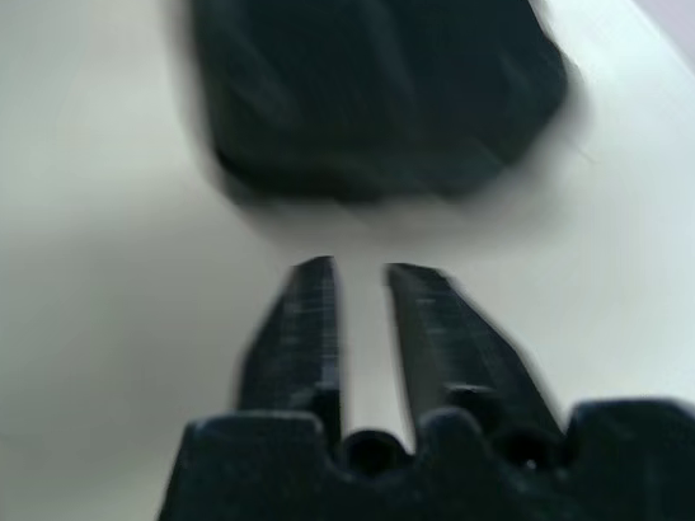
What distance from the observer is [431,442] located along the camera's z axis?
61 millimetres

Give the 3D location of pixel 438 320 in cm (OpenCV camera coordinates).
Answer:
(1.5, 1.0, 8.1)

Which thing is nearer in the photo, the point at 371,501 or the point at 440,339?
the point at 371,501

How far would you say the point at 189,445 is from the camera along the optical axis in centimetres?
5.9

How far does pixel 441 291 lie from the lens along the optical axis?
0.09m

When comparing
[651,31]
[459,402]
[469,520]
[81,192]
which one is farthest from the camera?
[651,31]

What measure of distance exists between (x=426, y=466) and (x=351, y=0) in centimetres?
16.1

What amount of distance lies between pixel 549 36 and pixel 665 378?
0.14 meters

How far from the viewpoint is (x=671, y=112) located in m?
0.26

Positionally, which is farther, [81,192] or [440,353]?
[81,192]

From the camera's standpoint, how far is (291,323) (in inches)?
3.12

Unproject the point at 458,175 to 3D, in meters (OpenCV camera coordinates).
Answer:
(0.040, -0.030, 0.182)

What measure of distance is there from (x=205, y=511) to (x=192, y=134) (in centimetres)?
16.5

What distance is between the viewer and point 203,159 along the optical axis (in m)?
0.19

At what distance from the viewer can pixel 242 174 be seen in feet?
0.59

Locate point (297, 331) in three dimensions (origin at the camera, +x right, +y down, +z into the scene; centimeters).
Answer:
(-0.8, 1.1, 7.7)

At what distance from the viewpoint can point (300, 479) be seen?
0.178 ft

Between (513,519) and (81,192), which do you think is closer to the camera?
(513,519)

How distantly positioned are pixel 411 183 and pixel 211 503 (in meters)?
0.14

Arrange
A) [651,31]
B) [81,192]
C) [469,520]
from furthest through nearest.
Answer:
[651,31], [81,192], [469,520]

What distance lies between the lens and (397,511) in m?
0.05

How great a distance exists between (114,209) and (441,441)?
15.1 centimetres
